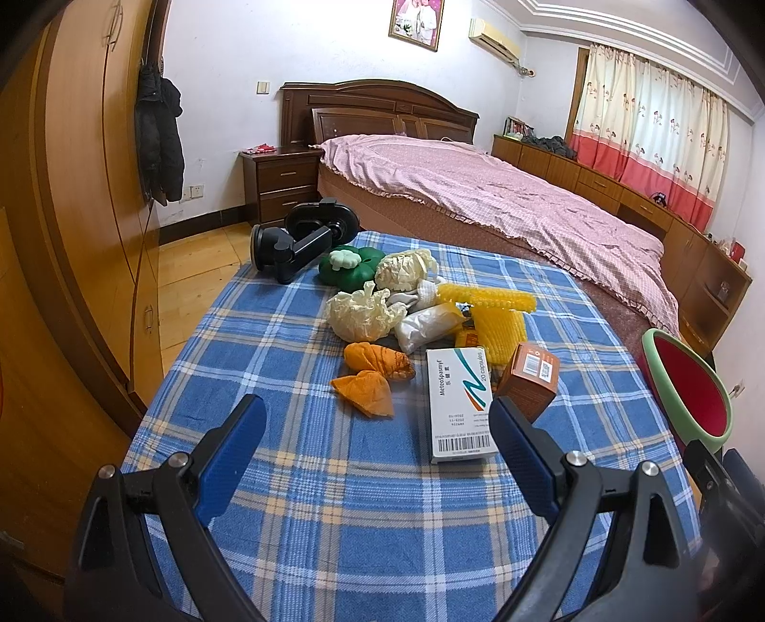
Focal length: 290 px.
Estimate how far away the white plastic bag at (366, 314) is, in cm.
27.9
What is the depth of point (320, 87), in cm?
153.9
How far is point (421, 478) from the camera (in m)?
0.19
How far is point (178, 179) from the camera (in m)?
1.07
